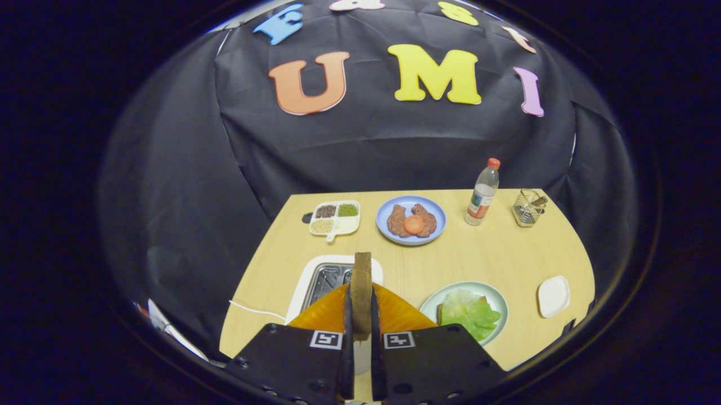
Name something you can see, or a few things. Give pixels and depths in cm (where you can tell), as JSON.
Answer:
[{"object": "white toaster", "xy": [315, 281], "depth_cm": 23.6}, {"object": "pale green plate", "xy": [495, 298], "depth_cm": 25.6}, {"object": "blue plate", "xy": [383, 216], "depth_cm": 55.3}, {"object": "bottle", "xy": [483, 194], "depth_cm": 41.3}, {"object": "small white dish", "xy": [553, 296]}, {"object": "wire basket", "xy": [528, 208]}]

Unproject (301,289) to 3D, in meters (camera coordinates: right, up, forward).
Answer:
(-0.088, -0.131, 0.212)

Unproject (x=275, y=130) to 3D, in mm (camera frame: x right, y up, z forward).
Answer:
(-370, 357, 616)

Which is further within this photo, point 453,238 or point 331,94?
point 331,94

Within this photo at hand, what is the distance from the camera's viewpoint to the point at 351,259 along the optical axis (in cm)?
26.2

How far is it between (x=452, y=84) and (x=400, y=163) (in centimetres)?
45.8

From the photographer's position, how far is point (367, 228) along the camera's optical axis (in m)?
0.538

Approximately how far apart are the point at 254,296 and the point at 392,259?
37.1cm

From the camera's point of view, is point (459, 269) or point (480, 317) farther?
point (459, 269)

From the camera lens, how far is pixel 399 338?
0.193ft

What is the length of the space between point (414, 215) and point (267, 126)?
27.17 inches

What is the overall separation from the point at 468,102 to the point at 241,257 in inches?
50.49

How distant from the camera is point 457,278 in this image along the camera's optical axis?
0.353m

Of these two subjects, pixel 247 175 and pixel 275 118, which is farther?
pixel 247 175

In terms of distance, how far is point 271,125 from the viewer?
0.598 meters

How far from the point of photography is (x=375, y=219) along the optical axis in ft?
1.721

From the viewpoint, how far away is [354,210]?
23.36 inches

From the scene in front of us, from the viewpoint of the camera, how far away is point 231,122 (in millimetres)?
524
